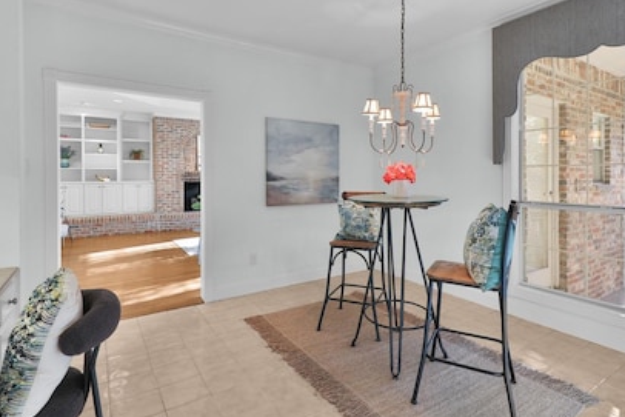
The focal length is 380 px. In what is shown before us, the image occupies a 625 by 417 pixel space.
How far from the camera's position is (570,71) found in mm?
2897

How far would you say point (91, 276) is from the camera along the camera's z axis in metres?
4.85

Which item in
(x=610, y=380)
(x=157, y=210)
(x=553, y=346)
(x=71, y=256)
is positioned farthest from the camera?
(x=157, y=210)

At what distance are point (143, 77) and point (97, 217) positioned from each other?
5.20 m

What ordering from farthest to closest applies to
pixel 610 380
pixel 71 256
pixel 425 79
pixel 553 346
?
pixel 71 256 > pixel 425 79 > pixel 553 346 > pixel 610 380

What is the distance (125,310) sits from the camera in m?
3.67

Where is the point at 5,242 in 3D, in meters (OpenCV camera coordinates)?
(-1.61, 0.16, 2.10)

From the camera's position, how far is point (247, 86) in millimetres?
3855

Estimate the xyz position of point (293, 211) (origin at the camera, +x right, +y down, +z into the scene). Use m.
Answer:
(-0.21, 0.00, 4.33)

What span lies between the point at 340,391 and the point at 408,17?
2939 millimetres

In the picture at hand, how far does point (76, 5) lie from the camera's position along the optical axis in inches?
115

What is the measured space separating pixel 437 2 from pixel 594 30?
1.14 m

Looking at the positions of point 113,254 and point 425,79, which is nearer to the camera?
point 425,79

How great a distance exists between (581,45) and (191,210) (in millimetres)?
7607

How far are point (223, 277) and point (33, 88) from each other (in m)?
2.28

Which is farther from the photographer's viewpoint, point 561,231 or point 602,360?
point 561,231

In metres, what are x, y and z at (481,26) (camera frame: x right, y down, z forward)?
(1.58, -1.71, 3.26)

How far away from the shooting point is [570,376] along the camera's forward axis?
241 centimetres

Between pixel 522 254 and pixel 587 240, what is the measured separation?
505 mm

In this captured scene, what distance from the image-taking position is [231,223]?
393 centimetres

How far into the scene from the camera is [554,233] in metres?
3.19

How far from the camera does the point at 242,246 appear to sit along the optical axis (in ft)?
13.2

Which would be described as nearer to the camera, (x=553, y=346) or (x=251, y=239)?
(x=553, y=346)
